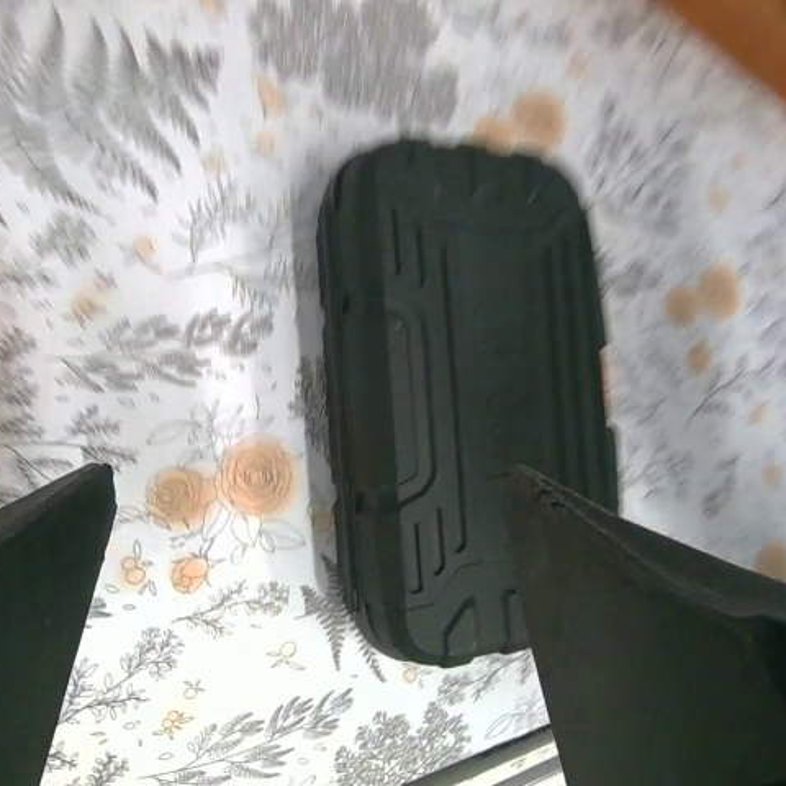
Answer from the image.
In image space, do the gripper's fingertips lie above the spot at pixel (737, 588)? yes
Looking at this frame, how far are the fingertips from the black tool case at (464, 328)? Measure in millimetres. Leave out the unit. 170
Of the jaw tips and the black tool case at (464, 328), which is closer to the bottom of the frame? the jaw tips
